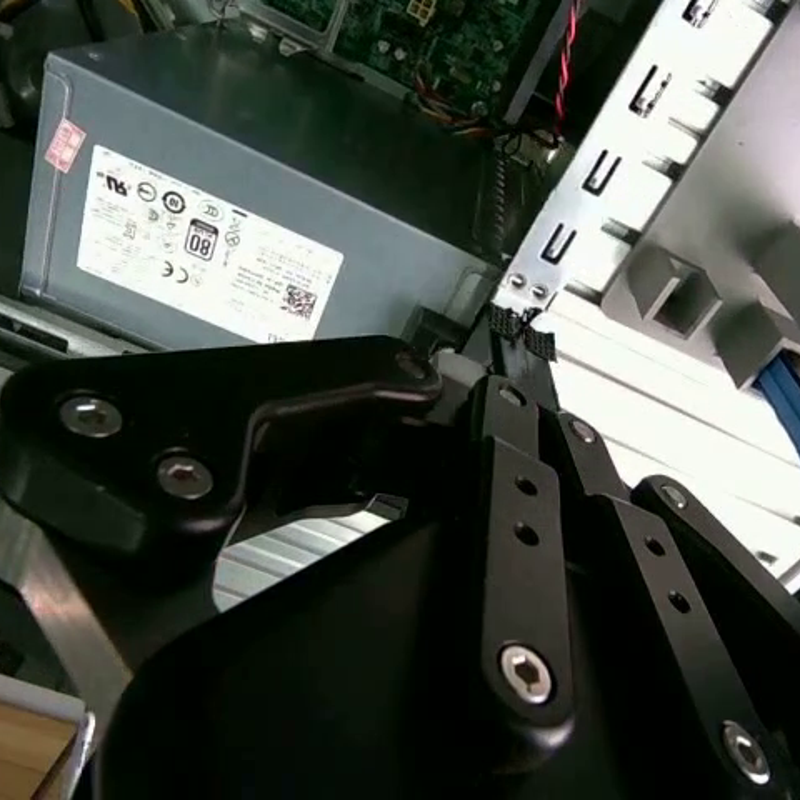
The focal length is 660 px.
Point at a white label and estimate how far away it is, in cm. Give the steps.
Position in the image: (159, 237)
Opposite edges: (85, 205), (321, 309)
Apparent size = √((321 - 85)² + (309 - 205)²) = 258 px
True size ≈ 7.7 cm
Depth = focal length × true size / apparent size = 660 × 7.7 / 258 = 19.7 cm
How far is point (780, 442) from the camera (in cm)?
42.5
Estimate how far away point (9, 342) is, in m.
0.215
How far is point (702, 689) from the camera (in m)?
0.071
